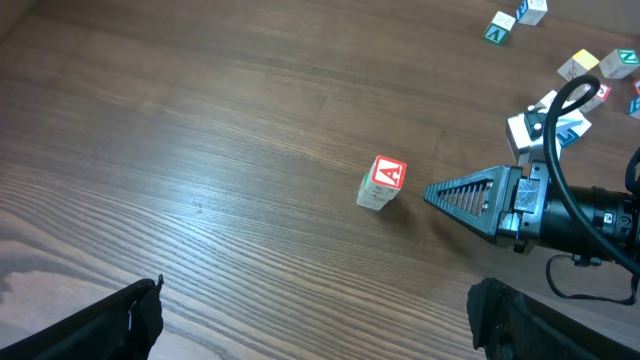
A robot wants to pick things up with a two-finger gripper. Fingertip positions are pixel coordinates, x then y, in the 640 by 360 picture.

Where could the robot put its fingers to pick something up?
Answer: [[357, 176], [405, 191]]

